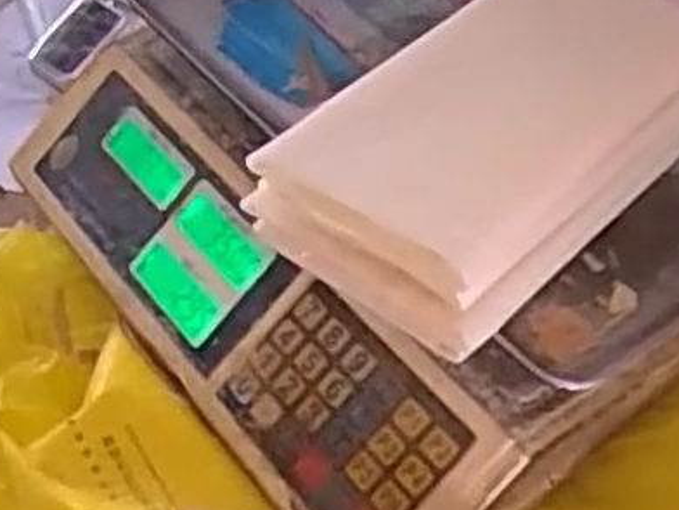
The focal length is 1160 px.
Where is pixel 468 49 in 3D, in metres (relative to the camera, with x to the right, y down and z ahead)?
(0.062, -0.100, 0.568)

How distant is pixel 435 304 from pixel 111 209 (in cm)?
22.4

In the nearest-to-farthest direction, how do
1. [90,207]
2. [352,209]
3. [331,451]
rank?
[352,209], [331,451], [90,207]

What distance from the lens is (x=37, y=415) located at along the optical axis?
559 millimetres

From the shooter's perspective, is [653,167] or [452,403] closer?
[452,403]

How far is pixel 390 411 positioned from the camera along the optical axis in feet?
1.714

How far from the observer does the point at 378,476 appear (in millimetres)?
518

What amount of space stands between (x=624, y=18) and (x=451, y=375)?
215 mm

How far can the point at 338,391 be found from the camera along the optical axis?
538 mm

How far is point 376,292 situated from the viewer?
492 millimetres

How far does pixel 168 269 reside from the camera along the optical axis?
1.958 feet

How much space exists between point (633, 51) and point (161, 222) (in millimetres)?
249

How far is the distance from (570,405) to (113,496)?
0.682 feet

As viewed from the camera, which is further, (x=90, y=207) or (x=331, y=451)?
(x=90, y=207)

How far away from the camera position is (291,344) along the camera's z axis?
0.551 m

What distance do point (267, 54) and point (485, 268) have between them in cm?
20.8

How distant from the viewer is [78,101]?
647mm

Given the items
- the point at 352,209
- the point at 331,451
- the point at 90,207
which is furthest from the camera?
the point at 90,207

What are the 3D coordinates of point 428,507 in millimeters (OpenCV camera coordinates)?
(36, 104, 505)

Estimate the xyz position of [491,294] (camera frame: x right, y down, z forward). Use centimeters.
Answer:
(5.9, 1.5, 47.5)

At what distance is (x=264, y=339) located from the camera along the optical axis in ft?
1.831

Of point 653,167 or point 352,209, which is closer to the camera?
point 352,209

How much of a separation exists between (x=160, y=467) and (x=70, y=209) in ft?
0.536
